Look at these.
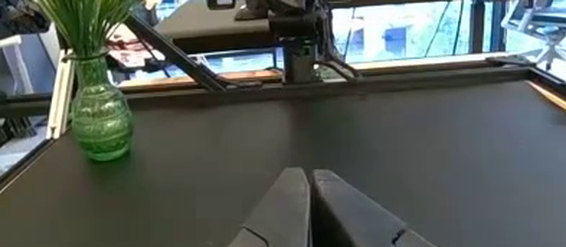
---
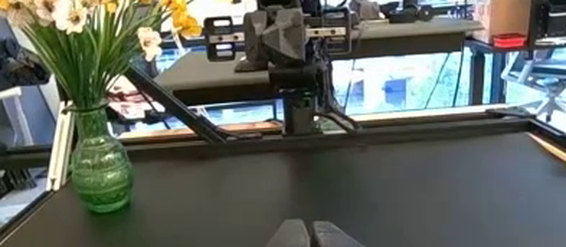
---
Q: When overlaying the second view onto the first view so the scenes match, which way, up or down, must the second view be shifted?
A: up
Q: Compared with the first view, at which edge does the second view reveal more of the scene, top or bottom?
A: top
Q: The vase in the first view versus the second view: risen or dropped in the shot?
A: risen
